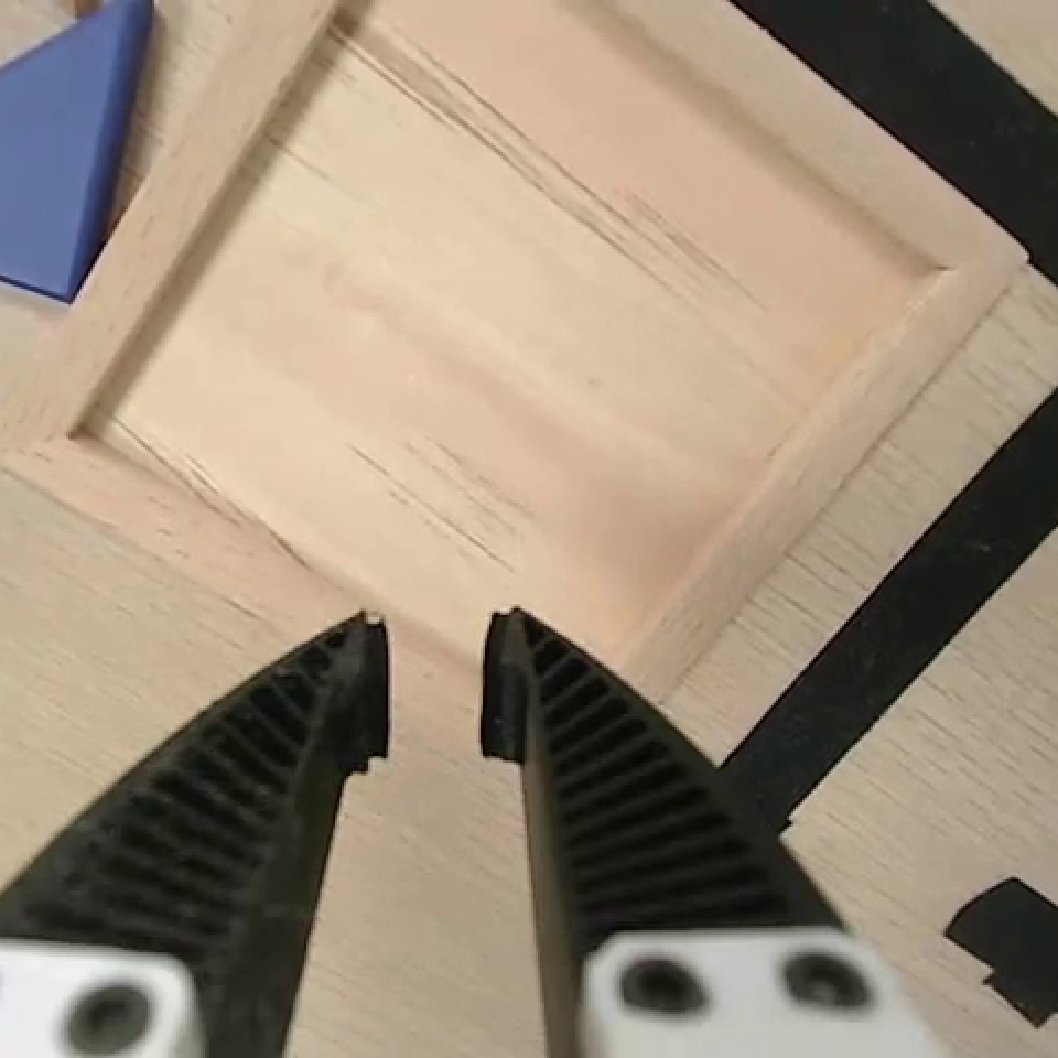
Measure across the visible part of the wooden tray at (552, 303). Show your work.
True size ≈ 12.1 cm
Edges: (189, 129), (820, 505)
Size in the image = sqrt((820 - 189)^2 + (505 - 129)^2) = 735 px
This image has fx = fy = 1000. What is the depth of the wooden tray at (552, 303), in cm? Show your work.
Depth = focal length * true size / size in the image = 1000 * 12.1 / 735 = 16.5 cm
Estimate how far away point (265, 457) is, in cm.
17.5
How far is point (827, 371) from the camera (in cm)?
17.1
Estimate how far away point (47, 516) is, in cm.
18.0
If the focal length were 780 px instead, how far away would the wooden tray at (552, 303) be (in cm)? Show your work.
Depth = focal length * true size / size in the image = 780 * 12.1 / 735 = 12.8 cm
